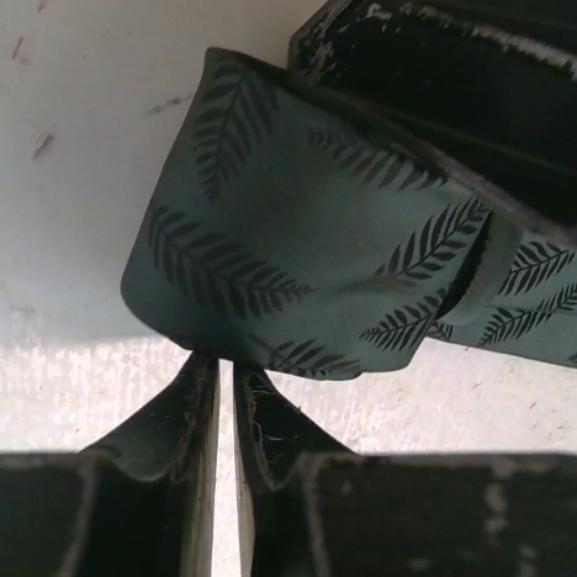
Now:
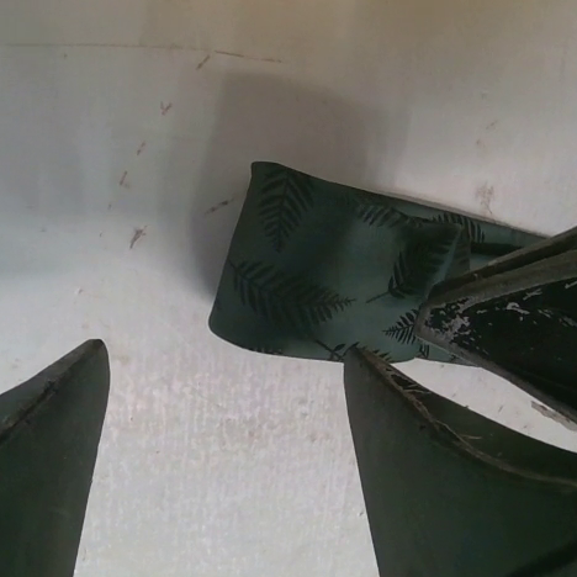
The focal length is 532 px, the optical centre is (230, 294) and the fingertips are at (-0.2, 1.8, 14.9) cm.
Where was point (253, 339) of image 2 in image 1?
[172, 322]
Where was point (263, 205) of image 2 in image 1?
[201, 122]
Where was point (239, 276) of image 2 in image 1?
[156, 228]
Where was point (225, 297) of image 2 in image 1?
[138, 255]
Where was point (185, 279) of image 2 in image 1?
[115, 209]
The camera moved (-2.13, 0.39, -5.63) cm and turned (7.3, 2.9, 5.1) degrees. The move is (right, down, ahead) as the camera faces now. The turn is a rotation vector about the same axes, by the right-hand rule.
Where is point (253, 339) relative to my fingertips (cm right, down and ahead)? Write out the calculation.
In image 1: (172, 322)
Lens distortion: small
With the camera's turn undone = (172, 322) rotated by (-7.3, -2.9, -5.1) degrees = (149, 398)
Parallax in x = 149 - 253 = -104 px
Pixels from centre = 149 - 230 = -81 px
Depth = (focal length * move right - pixels from centre * move ahead) / parallax = (532 * (-2.13) - (-81) * (-5.63)) / (-104) = (-1133.16 - 456.03) / (-104) = -1589.19 / (-104) = 15.3 cm
Right of the camera = (x - centre x) * depth / focal length = (253 - 230) * 15.3 / 532 = 0.7 cm
Down from the camera = (y - centre y) * depth / focal length = (339 - 294) * 15.3 / 532 = 1.3 cm
From the fingertips = (right, down, depth) - fingertips = (0.7, 1.3, 15.3) - (-0.2, 1.8, 14.9) = (0.9, -0.5, 0.4) cm
Is that point where the fingertips would close? maybe
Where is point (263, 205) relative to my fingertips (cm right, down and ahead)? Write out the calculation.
In image 1: (201, 122)
Lens distortion: small
With the camera's turn undone = (201, 122) rotated by (-7.3, -2.9, -5.1) degrees = (163, 198)
Parallax in x = 163 - 263 = -100 px
Pixels from centre = 163 - 230 = -67 px
Depth = (focal length * move right - pixels from centre * move ahead) / parallax = (532 * (-2.13) - (-67) * (-5.63)) / (-100) = (-1133.16 - 377.21) / (-100) = -1510.37 / (-100) = 15.1 cm
Right of the camera = (x - centre x) * depth / focal length = (263 - 230) * 15.1 / 532 = 0.9 cm
Down from the camera = (y - centre y) * depth / focal length = (205 - 294) * 15.1 / 532 = -2.5 cm
From the fingertips = (right, down, depth) - fingertips = (0.9, -2.5, 15.1) - (-0.2, 1.8, 14.9) = (1.1, -4.3, 0.2) cm
Is that point where the fingertips would close? no
